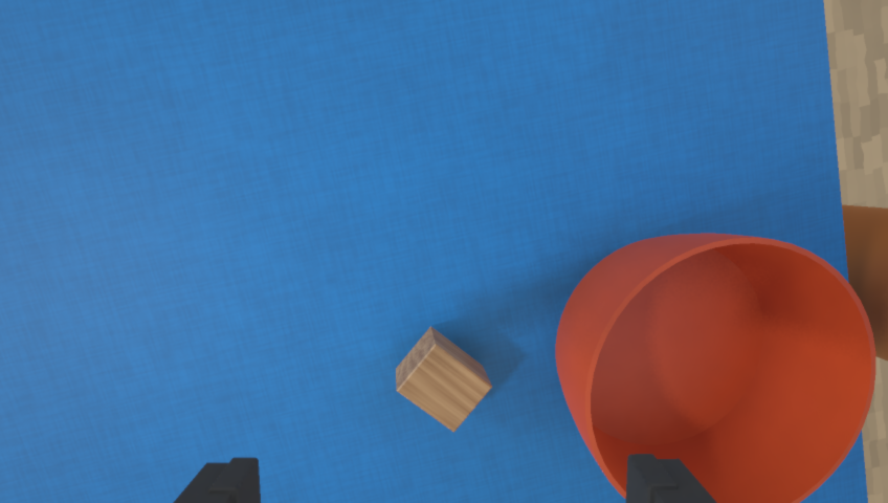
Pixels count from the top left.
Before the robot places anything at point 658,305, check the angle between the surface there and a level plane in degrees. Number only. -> 0
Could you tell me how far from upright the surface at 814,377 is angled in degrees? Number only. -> 6
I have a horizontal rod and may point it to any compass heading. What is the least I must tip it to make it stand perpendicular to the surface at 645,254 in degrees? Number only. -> 5
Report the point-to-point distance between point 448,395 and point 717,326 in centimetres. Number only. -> 15
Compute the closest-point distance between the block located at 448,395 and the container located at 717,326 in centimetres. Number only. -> 3
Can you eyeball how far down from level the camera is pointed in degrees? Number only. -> 79
